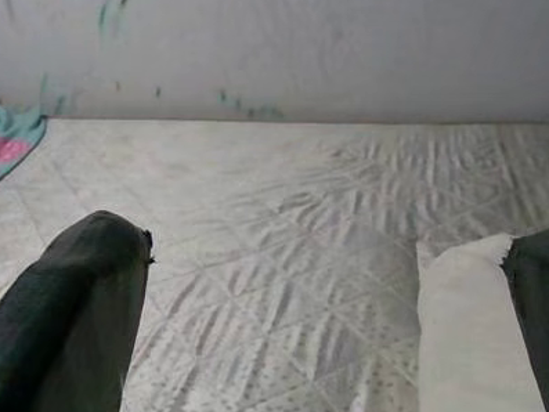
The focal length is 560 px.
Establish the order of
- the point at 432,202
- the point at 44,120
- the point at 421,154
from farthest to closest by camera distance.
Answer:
the point at 44,120
the point at 421,154
the point at 432,202

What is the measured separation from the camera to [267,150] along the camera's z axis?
1.268 metres

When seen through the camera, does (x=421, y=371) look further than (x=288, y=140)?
No

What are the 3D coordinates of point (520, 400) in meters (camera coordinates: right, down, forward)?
(0.182, 0.144, 0.412)

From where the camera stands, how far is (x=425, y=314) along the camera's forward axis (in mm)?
642

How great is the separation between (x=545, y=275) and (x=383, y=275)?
73.7 centimetres

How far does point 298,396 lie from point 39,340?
59.3cm

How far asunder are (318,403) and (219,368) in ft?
0.418

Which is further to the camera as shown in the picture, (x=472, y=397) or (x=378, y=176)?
(x=378, y=176)

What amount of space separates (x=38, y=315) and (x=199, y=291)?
2.475 ft

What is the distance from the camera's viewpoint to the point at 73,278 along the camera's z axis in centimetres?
7.3

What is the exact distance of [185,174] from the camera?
46.41 inches

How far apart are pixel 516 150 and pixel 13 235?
0.980m

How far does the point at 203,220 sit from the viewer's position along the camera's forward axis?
0.997 m

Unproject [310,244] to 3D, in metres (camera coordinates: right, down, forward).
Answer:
(0.057, 0.061, 0.901)

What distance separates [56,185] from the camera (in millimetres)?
1182

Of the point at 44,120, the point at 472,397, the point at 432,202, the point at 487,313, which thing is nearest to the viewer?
the point at 472,397

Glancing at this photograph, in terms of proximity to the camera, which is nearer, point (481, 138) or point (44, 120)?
point (481, 138)

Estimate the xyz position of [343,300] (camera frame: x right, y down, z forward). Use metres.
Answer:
(0.094, 0.130, 0.768)

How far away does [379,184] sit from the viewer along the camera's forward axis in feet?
3.503

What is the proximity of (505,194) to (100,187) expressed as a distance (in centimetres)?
77.8

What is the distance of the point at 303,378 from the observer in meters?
0.644

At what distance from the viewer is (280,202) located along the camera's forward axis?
103.6cm
